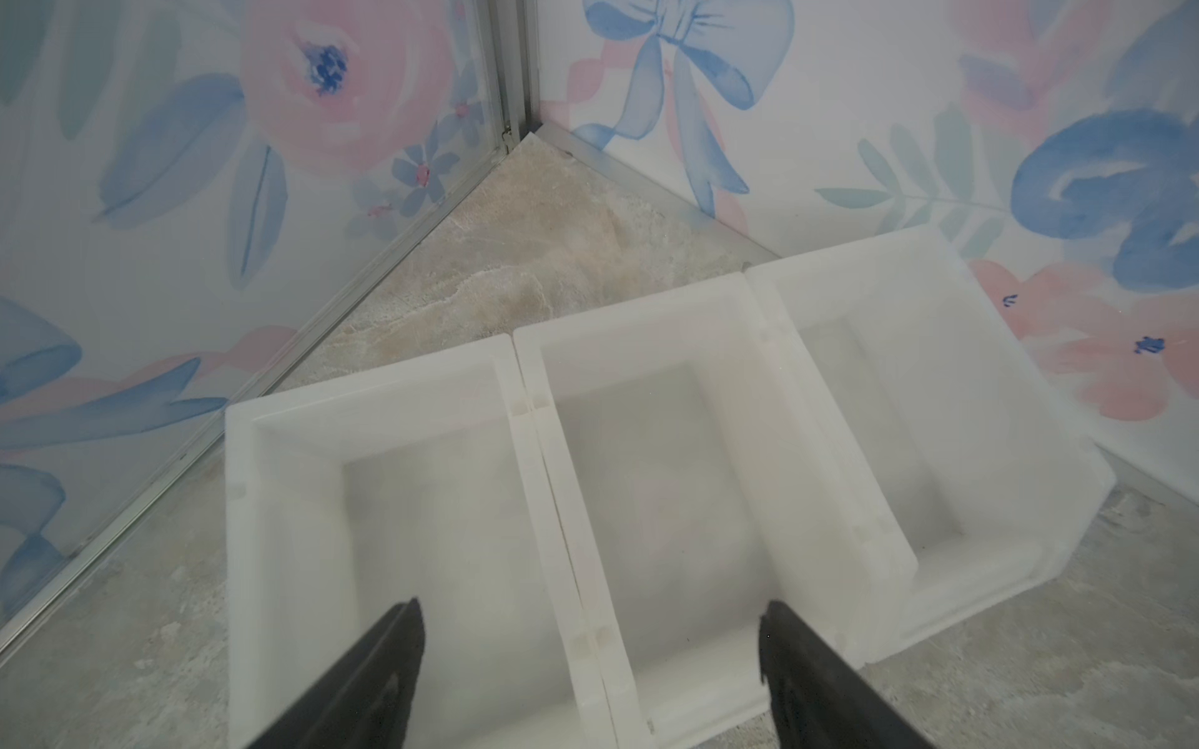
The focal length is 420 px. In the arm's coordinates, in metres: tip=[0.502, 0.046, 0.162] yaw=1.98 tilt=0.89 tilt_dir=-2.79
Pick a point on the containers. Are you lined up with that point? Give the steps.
Containers: pixel (531, 389)
Going straight down, the gripper lands at: (575, 610)
Gap right in the image ≈ -0.020 m
Gap up in the image ≈ 0.082 m
Image right, in the arm's axes = (cos(yaw), sin(yaw)) = (cos(1.98), sin(1.98)) = (-0.398, 0.917)
Image up, in the arm's axes = (-sin(yaw), cos(yaw)) = (-0.917, -0.398)
Move = gap right · image right + gap up · image up = -0.020 · (-0.398, 0.917) + 0.082 · (-0.917, -0.398) = (-0.067, -0.051) m
Goal = tip + move = (0.502, 0.046) + (-0.067, -0.051) = (0.435, -0.005) m
Distance to move = √((-0.067)² + (-0.051)²) = 0.084 m
Lined up (within 0.02 m)? 0.084 ≥ 0.02, so no
